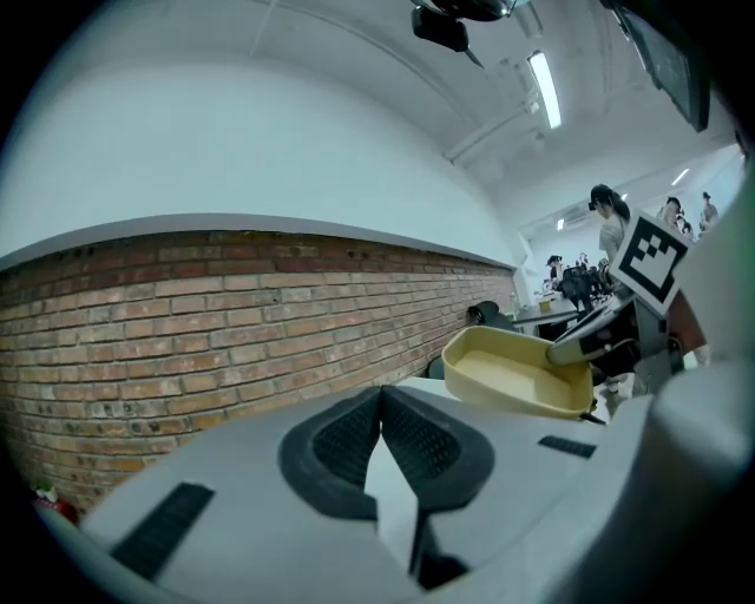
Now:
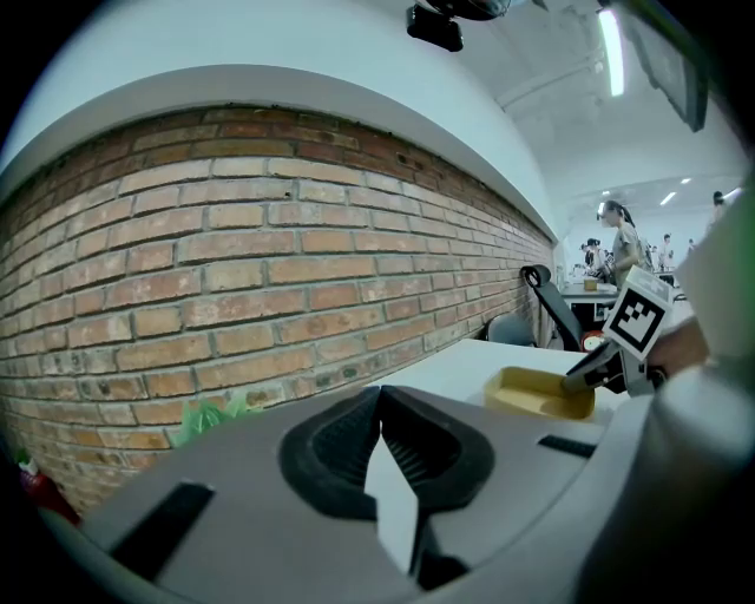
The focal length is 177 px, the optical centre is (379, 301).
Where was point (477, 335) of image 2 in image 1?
[422, 373]
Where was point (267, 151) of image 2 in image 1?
[257, 269]
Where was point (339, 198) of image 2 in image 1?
[307, 297]
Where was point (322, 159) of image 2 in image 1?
[294, 271]
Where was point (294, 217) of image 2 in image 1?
[280, 315]
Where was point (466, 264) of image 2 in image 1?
[407, 321]
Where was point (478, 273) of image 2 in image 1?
[419, 324]
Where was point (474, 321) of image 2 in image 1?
[419, 362]
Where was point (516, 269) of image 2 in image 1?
[462, 310]
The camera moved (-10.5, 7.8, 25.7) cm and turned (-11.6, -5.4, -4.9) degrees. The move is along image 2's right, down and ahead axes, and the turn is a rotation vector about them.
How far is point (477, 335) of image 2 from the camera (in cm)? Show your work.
In image 1: (422, 373)
Lens distortion: too large to triangulate
Depth ~ 66.2 cm
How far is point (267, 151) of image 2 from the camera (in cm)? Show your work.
In image 1: (257, 269)
Lens distortion: too large to triangulate
Depth ~ 28.3 cm
